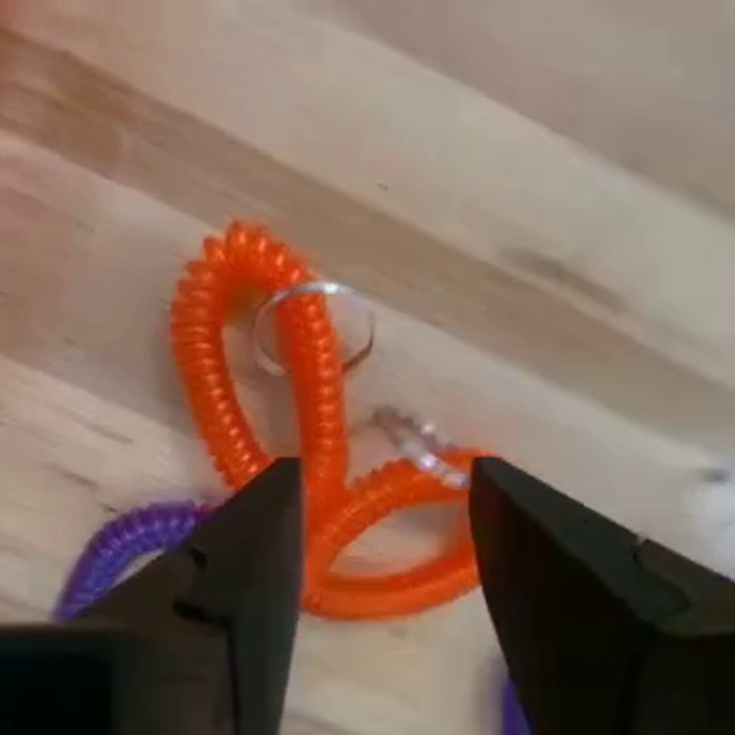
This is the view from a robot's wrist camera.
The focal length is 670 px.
**How far forward, along the gripper's axis, is the twisted orange spring keychain at pixel column 319, row 442 from the tips of the jaws in metres?**
~0.027 m

**Hey, is the hand aimed at the coil at pixel column 329, row 480 to within about 0.04 m? Write 1 for yes and 0 for no.**
1

**Along the line the hand is pointing, how far ahead of the fingertips does the coil at pixel column 329, row 480 lie in metres?**
~0.027 m

**What lateral offset do the fingertips have to make up to be aligned with the twisted orange spring keychain at pixel column 319, row 442 in metres?**
Left 0.014 m

